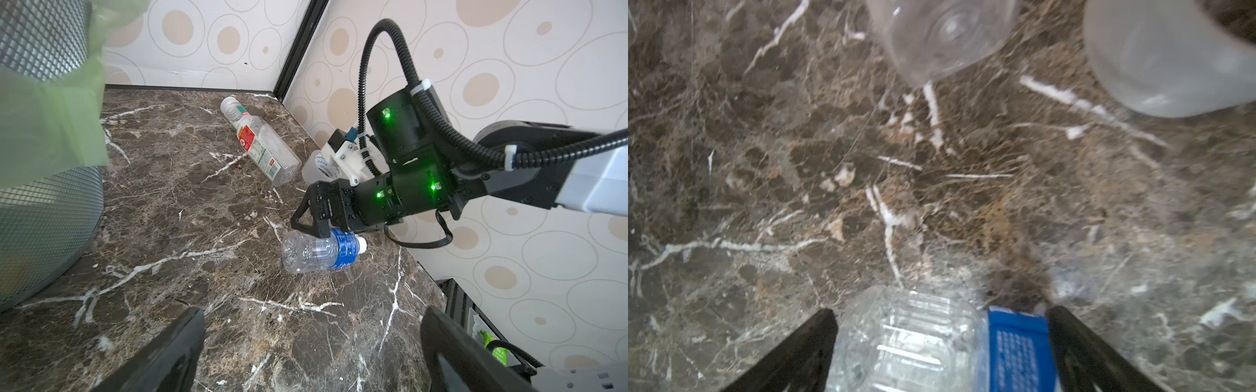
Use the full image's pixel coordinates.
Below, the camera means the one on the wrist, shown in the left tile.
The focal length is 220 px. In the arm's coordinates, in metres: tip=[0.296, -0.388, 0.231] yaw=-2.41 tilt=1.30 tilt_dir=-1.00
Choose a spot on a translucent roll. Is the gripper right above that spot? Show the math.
Translucent roll: at (317, 165)
Spot straight below the gripper: (204, 389)
Gap right in the picture ≈ 0.123 m
Gap up in the picture ≈ 0.384 m
Picture right, in the arm's axes = (cos(yaw), sin(yaw)) = (cos(-2.41), sin(-2.41)) = (-0.744, -0.668)
Picture up, in the arm's axes = (-sin(yaw), cos(yaw)) = (0.668, -0.744)
Move = gap right * picture right + gap up * picture up = 0.123 * (-0.744, -0.668) + 0.384 * (0.668, -0.744) = (0.165, -0.368) m
Target = tip + move = (0.296, -0.388) + (0.165, -0.368) = (0.461, -0.756) m
Length of the move = sqrt(0.165^2 + (-0.368)^2) = 0.403 m
Lined up (within 0.02 m)? 0.403 >= 0.02, so no
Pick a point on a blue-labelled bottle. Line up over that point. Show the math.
Blue-labelled bottle: at (315, 252)
Spot straight below the gripper: (204, 389)
Gap right in the picture ≈ 0.095 m
Gap up in the picture ≈ 0.140 m
Picture right, in the arm's axes = (cos(yaw), sin(yaw)) = (cos(-2.41), sin(-2.41)) = (-0.744, -0.668)
Picture up, in the arm's axes = (-sin(yaw), cos(yaw)) = (0.668, -0.744)
Move = gap right * picture right + gap up * picture up = 0.095 * (-0.744, -0.668) + 0.140 * (0.668, -0.744) = (0.023, -0.168) m
Target = tip + move = (0.296, -0.388) + (0.023, -0.168) = (0.319, -0.556) m
Length of the move = sqrt(0.023^2 + (-0.168)^2) = 0.170 m
Lined up to begin with (within 0.02 m)? 0.170 >= 0.02, so no
